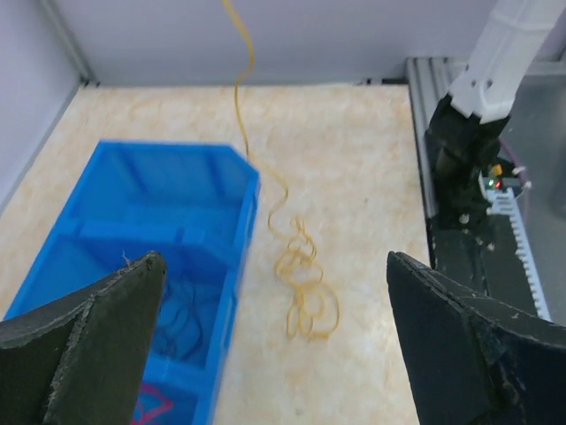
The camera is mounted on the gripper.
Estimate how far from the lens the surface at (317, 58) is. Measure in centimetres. 80.4cm
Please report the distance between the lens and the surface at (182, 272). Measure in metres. 0.518m
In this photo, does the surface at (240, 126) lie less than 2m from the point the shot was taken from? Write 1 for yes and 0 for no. 1
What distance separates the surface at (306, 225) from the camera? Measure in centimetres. 58.5cm
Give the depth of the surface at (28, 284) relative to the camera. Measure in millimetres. 433mm
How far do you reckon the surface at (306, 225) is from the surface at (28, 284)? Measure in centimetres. 36.9cm
